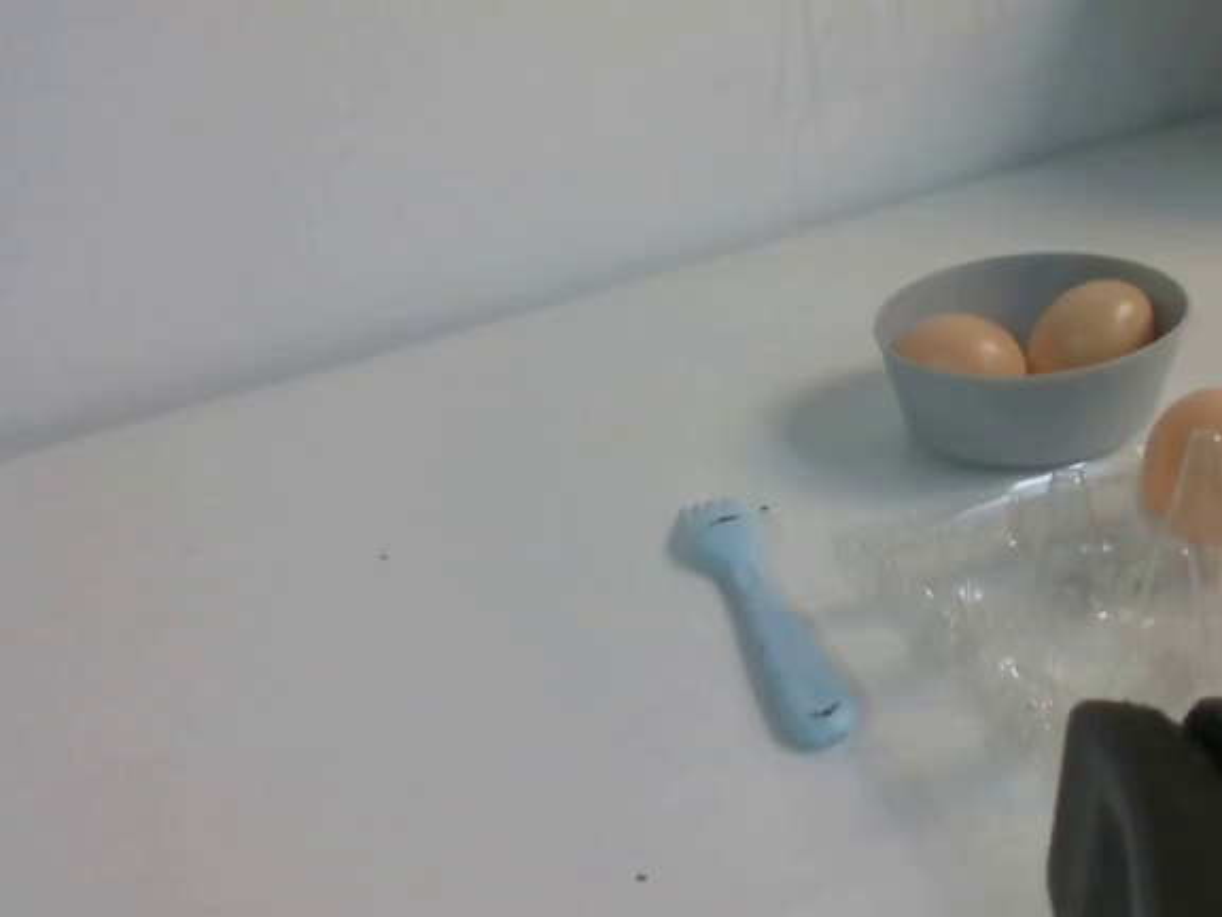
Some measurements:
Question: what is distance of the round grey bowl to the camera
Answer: 50.1 cm

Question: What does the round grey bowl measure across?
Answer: 11.0 cm

